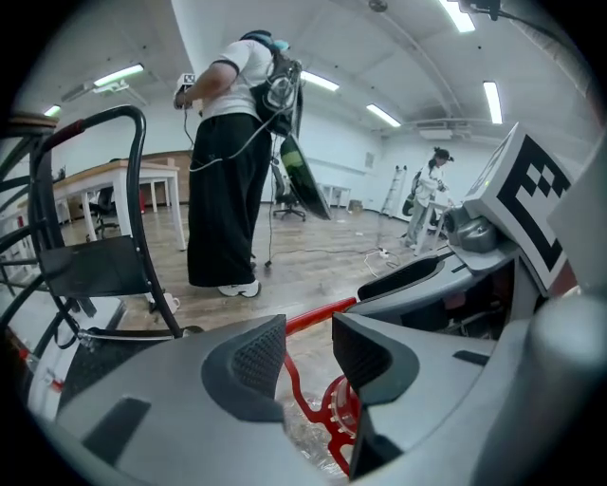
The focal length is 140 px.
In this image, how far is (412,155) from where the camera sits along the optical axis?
3.67 m

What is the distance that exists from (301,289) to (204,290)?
619mm

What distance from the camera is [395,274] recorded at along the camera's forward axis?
0.14 m

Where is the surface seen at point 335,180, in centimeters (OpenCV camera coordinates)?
(91.7, -209.9, 452.8)

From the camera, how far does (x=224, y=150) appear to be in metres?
0.44

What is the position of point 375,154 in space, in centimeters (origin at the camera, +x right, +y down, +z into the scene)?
(252.6, -336.1, 460.1)

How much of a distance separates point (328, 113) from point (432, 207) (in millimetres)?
4085

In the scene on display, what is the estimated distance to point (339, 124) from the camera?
3.68 metres

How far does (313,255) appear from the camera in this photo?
1381 millimetres

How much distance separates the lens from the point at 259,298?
31.03 inches

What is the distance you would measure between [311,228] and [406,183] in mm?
4098

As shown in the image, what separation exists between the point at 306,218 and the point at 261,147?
2249 millimetres

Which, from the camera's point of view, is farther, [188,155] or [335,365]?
[188,155]

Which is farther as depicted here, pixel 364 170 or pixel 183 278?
pixel 364 170

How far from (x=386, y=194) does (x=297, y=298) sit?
541.8cm

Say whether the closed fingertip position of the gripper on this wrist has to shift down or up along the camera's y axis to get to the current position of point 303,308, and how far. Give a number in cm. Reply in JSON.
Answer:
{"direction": "down", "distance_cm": 31.2}

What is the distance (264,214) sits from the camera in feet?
8.91

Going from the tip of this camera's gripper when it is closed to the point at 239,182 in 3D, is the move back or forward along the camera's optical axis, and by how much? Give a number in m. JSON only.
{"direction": "forward", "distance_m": 0.416}

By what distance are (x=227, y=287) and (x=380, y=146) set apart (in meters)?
6.37

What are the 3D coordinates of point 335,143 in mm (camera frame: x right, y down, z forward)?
(860, -3133, 3935)

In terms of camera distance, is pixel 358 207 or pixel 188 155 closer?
pixel 188 155

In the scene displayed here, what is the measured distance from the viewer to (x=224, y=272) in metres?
0.66

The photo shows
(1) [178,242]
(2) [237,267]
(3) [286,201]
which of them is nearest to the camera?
(2) [237,267]

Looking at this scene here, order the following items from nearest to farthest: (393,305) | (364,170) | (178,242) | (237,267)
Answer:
(393,305) → (237,267) → (178,242) → (364,170)

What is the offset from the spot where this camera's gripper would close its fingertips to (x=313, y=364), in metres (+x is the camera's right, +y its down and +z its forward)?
(0.015, 0.451, 0.387)

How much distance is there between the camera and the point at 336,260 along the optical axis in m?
1.35

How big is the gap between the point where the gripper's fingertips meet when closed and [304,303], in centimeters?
75.8
